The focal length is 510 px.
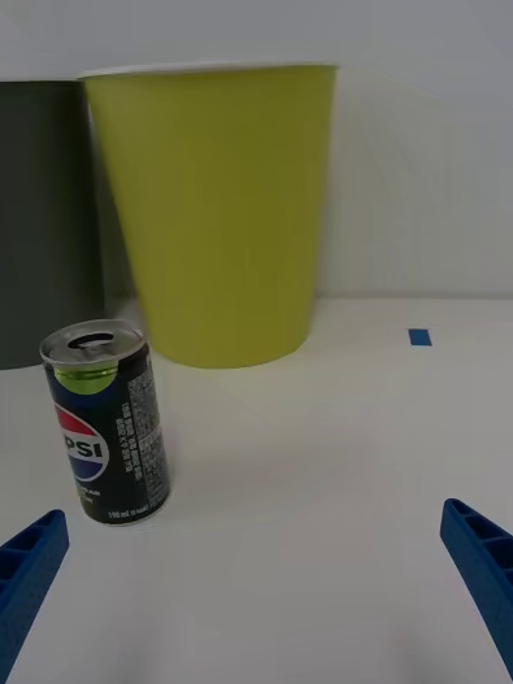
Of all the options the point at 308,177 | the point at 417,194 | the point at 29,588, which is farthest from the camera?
the point at 417,194

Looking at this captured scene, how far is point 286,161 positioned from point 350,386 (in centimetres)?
17.8

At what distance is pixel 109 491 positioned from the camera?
0.870 feet

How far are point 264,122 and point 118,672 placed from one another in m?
0.331

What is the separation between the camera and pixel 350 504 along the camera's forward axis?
0.948 ft

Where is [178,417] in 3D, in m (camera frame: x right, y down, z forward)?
(-0.058, 0.057, 0.380)

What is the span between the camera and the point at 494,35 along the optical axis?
47.2 centimetres

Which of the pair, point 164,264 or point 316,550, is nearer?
point 316,550

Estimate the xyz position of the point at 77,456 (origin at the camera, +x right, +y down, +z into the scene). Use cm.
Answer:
(-9.3, 5.9, 25.9)

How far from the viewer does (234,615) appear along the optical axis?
225 mm

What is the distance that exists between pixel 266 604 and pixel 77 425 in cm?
12.5

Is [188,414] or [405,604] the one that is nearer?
[405,604]

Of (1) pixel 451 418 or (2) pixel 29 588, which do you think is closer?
(2) pixel 29 588

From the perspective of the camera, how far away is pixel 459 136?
0.512 meters

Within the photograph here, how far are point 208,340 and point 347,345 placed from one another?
0.441ft

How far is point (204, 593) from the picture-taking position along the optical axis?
237 millimetres

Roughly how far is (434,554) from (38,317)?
0.371m

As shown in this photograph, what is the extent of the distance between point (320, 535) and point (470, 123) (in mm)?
430

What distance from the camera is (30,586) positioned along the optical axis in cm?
11.2

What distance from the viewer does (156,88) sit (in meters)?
0.336

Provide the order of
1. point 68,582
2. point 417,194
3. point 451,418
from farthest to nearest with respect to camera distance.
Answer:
point 417,194, point 451,418, point 68,582

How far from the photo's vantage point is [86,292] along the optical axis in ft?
1.602

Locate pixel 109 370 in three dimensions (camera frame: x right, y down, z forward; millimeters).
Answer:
(-69, 14, 241)
